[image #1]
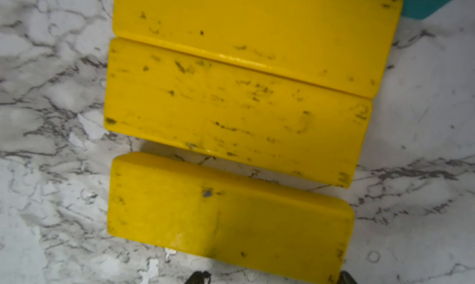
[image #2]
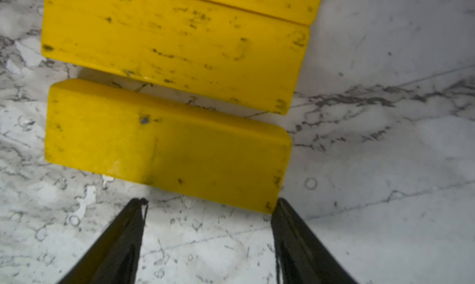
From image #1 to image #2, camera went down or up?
down
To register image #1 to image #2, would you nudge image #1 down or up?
up
